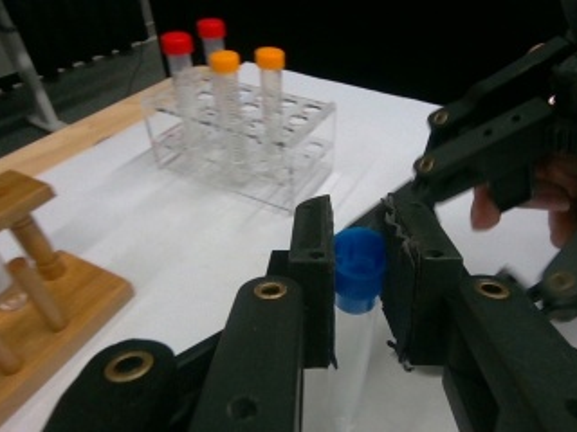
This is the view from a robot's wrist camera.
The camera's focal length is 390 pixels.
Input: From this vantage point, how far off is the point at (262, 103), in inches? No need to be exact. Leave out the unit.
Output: 13
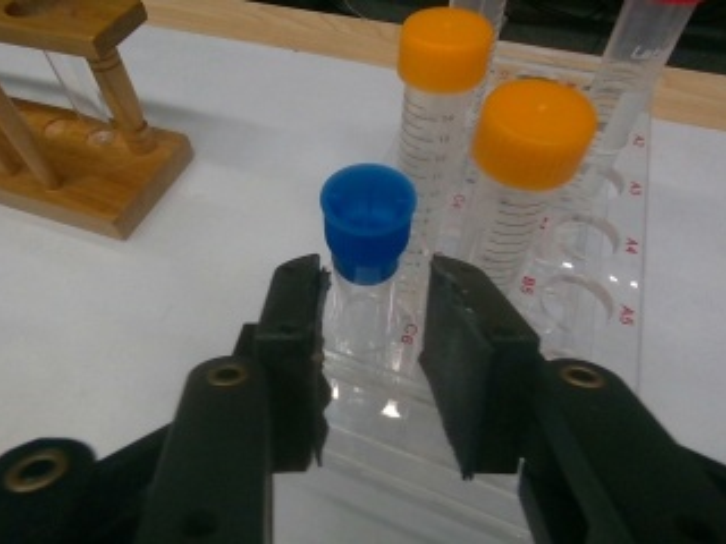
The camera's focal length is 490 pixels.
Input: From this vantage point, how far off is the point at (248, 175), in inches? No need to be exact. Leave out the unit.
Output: 10
